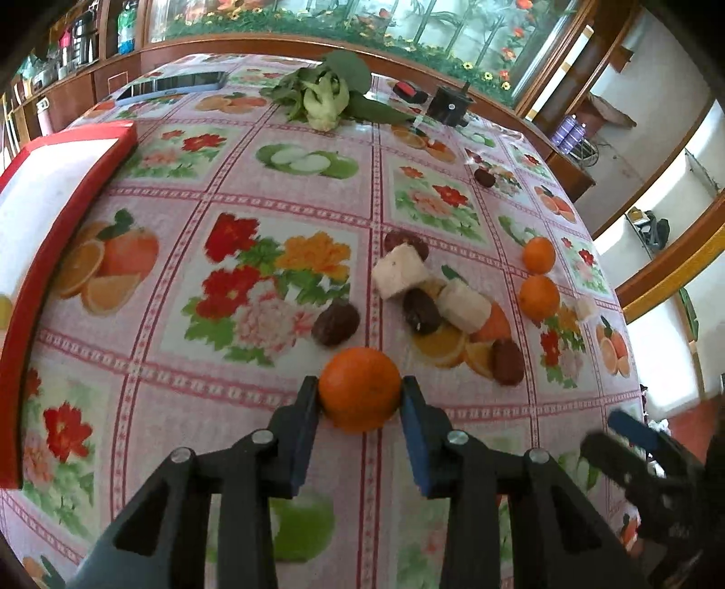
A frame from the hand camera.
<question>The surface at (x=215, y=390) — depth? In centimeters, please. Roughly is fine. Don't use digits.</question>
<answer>eleven centimetres</answer>
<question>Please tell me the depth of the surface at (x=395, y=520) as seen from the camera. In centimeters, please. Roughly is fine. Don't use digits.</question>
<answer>eleven centimetres</answer>
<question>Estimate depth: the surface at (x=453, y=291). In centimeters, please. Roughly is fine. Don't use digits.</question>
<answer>sixteen centimetres</answer>
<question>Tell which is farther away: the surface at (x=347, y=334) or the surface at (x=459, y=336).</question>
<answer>the surface at (x=459, y=336)</answer>
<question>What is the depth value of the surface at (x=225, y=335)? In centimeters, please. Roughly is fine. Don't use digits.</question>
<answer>thirteen centimetres</answer>
